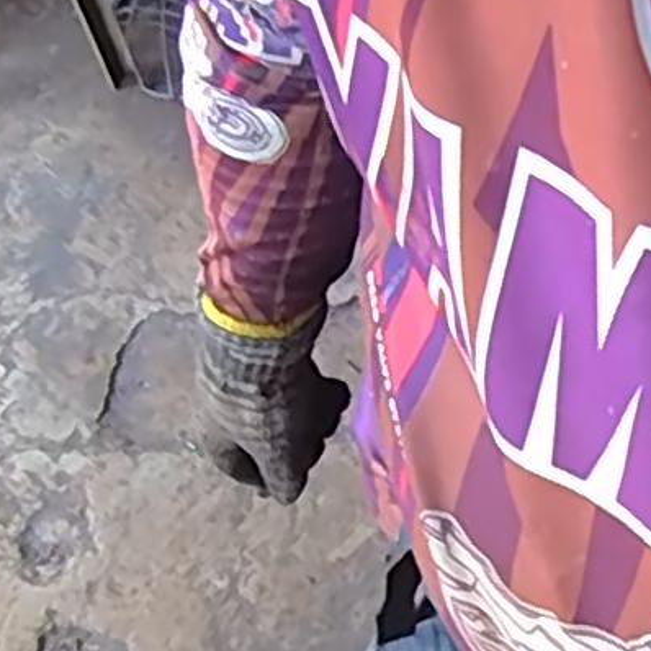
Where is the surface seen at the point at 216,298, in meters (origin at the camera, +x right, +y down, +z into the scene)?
(-0.059, -0.015, 0.550)

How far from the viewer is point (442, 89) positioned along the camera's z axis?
0.219 m

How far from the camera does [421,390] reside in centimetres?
30.3

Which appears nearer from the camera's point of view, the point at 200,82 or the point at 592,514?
the point at 592,514

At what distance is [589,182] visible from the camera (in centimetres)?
20.6

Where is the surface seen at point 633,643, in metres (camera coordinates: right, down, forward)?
(0.080, 0.082, 0.263)

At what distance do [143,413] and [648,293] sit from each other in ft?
3.851

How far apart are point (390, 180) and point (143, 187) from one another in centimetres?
126.5

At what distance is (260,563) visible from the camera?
1.258m

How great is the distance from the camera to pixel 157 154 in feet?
4.973

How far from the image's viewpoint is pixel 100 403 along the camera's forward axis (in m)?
1.352

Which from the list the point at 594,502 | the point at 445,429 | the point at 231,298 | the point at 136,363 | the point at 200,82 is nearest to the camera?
the point at 594,502

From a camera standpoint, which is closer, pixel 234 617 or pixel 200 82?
pixel 200 82

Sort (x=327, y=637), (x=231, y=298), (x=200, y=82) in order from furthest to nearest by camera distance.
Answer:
1. (x=327, y=637)
2. (x=231, y=298)
3. (x=200, y=82)

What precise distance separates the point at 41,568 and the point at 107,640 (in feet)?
0.395

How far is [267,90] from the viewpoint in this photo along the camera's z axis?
414 millimetres

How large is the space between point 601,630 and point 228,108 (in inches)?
10.25

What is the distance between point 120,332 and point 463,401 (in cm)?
115.0

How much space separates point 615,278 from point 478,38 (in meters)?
0.058

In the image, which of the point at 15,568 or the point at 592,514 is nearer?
the point at 592,514

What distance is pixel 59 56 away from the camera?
159.8 centimetres

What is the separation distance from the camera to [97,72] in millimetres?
1575

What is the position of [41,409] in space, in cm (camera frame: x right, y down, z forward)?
(-37.2, 10.9, 134.1)
